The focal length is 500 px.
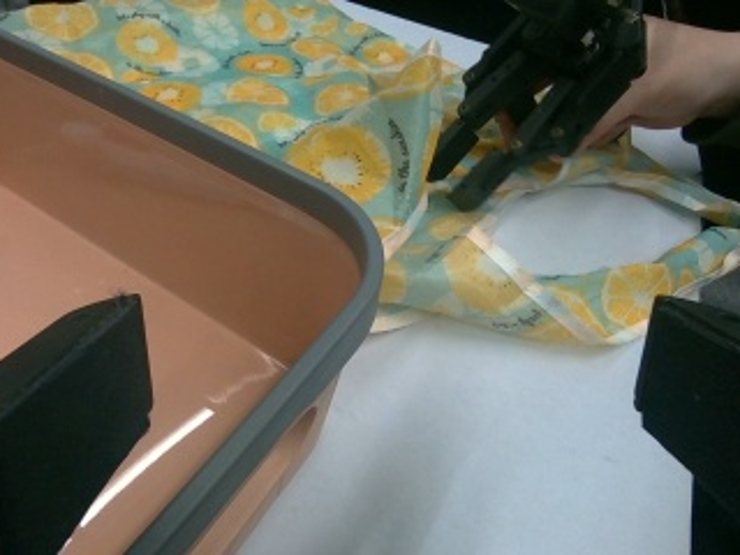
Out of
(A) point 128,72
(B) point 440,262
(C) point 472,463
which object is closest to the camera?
(C) point 472,463

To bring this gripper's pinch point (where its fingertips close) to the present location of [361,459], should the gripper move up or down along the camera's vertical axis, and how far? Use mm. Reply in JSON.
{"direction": "down", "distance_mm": 61}

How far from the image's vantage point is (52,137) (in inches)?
8.24

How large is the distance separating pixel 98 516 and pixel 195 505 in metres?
0.10

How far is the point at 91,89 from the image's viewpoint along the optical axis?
0.18m

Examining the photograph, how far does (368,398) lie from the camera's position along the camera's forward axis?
204 mm

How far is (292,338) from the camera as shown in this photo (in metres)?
0.20

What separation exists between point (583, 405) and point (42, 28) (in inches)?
17.25

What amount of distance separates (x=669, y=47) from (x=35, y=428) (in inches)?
13.43

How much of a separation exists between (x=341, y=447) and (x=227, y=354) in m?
0.06

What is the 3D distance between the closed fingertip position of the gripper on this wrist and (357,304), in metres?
0.02

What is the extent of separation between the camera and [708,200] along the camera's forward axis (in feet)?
1.12

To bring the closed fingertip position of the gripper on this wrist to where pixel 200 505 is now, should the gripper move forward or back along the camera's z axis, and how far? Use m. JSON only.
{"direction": "back", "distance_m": 0.023}

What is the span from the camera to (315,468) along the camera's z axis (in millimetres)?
181

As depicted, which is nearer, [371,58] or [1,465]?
[1,465]

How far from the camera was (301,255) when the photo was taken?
16.9 cm

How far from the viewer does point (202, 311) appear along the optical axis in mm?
218

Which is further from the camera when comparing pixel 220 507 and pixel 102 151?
pixel 102 151

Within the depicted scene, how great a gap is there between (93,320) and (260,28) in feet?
1.37

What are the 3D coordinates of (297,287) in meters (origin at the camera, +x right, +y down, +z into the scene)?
(-0.026, 0.004, 0.178)

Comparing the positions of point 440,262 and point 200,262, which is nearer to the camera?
point 200,262

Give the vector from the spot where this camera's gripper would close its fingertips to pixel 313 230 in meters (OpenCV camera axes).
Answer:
(-0.023, -0.022, 0.047)

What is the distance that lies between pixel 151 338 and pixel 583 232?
0.25 metres

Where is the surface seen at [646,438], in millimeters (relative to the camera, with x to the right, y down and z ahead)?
(114, 66, 211)

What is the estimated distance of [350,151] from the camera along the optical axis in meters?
0.29

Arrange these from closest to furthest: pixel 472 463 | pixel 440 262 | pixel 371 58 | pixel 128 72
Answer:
1. pixel 472 463
2. pixel 440 262
3. pixel 128 72
4. pixel 371 58

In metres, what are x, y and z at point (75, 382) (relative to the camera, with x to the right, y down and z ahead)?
(-0.040, 0.014, 0.065)
